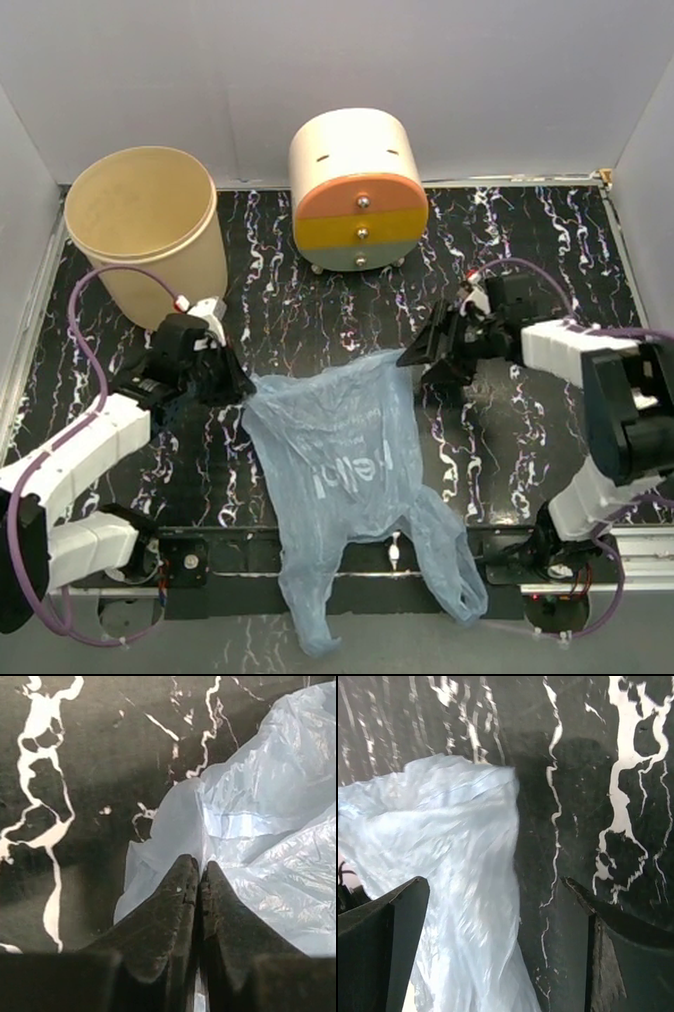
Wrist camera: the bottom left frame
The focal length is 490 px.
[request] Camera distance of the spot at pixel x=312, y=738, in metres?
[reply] Looking through the camera, the spot at pixel x=312, y=738 is about 0.21 m away.
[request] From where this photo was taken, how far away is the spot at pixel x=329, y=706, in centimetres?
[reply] The range from the camera to the spot at pixel x=329, y=706 is 21 cm.
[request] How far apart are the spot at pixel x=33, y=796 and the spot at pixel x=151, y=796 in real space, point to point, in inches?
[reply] In the real scene, the spot at pixel x=33, y=796 and the spot at pixel x=151, y=796 are separated by 2 in, point to point.
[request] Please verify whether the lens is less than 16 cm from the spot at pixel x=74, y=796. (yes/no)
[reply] No.
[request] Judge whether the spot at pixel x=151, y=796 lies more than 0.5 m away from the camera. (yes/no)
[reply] No.
